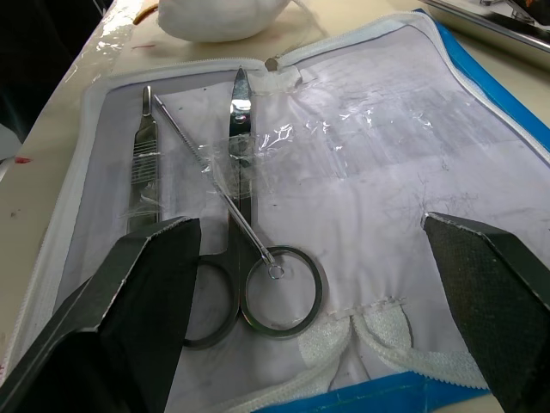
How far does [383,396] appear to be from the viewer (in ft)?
0.26

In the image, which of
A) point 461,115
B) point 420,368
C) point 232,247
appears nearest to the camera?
point 420,368

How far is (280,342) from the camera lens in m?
0.09

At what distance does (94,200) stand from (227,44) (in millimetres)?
138

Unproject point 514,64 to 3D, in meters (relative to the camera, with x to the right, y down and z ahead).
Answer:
(0.119, -0.069, 0.165)

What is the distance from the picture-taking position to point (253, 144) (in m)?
0.14

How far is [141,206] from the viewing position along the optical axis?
12.2cm

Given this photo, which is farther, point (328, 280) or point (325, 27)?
point (325, 27)

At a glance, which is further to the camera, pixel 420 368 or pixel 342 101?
pixel 342 101

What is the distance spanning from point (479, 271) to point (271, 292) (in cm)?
5.5

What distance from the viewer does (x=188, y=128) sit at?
0.496ft

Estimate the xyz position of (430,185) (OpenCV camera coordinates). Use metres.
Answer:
(0.056, -0.006, 0.119)

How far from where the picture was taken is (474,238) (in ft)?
0.25

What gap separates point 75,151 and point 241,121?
0.244 ft

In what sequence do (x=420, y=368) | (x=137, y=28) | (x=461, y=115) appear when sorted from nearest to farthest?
(x=420, y=368) < (x=461, y=115) < (x=137, y=28)

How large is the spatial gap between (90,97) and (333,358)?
6.68 inches

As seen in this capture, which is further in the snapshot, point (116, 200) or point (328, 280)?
point (116, 200)

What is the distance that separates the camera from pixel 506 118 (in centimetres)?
13.3

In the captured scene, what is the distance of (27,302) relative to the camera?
0.10m

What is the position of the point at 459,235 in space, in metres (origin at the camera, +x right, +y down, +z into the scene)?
(0.046, 0.008, 0.083)

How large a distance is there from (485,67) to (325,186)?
0.12 meters

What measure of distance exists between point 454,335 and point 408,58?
136 millimetres

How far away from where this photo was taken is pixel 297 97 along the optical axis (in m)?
0.16
